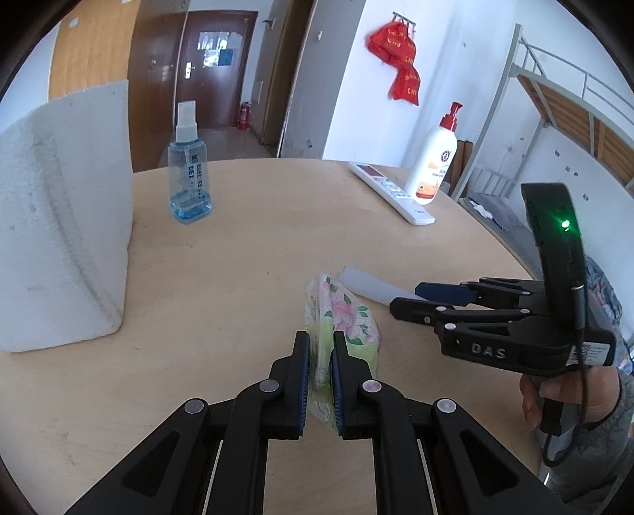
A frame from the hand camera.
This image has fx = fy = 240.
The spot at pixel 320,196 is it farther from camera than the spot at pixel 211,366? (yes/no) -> yes
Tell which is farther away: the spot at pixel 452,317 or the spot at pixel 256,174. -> The spot at pixel 256,174 sits farther back.
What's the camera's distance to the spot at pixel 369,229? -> Somewhere near 292 mm.
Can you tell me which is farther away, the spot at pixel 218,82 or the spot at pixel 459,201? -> The spot at pixel 218,82, by depth.
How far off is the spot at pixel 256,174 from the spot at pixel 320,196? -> Around 108 mm, point to point.
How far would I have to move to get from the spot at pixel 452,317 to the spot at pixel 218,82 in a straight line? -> Around 3999 mm.
